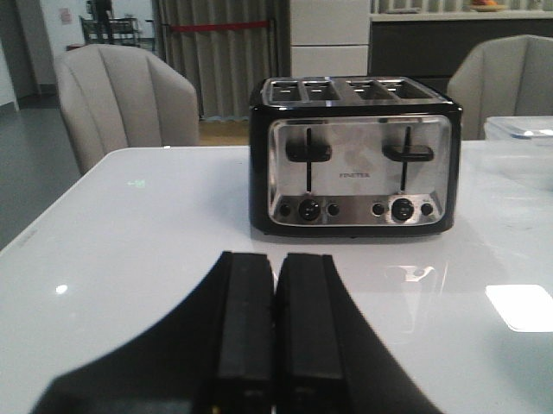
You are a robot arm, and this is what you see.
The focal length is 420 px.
Operator: What depth does the camera see the point at (62, 385) at? No need to be exact.
Robot: 6 centimeters
Operator: is the point at (323, 270) behind the point at (350, 149) depth-wise
Return a boolean.
Robot: false
Operator: If I drew a straight line from the point at (323, 270) to the point at (350, 149), how long would it be? No need to be exact.
Robot: 41 centimeters
Operator: How far does the point at (415, 127) lie from the point of view of this shot? No need to be exact.
Robot: 49 centimeters
Operator: What's the distance from my viewpoint to the point at (456, 379)? No need to be exact.
Robot: 35 centimeters
Operator: Checking: how far is the point at (182, 94) from the point at (456, 379)? No need to be exact.
Robot: 142 centimeters
Operator: How far off is the point at (182, 94) from whoever took this picture? No need to be exact.
Robot: 158 centimeters
